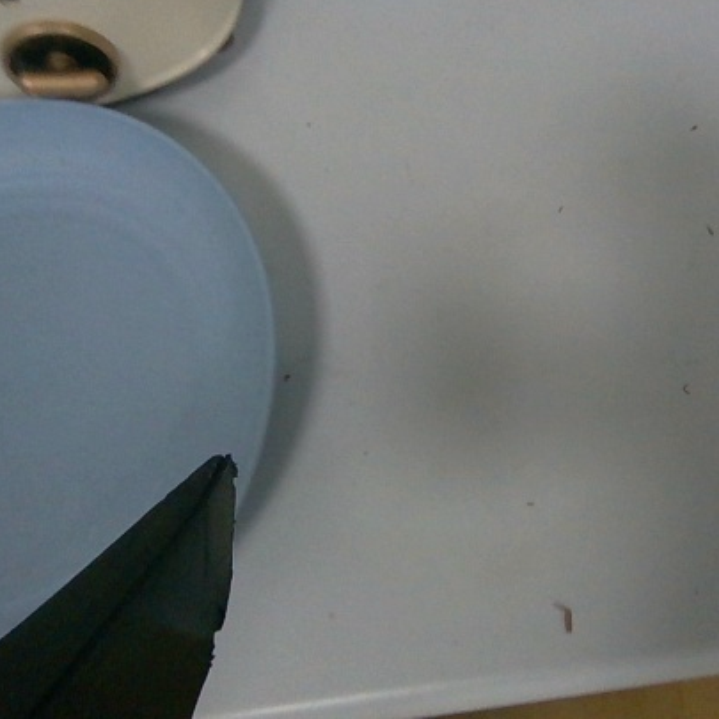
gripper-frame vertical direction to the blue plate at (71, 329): down
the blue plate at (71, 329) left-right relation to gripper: left
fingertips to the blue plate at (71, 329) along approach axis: 0.148 meters
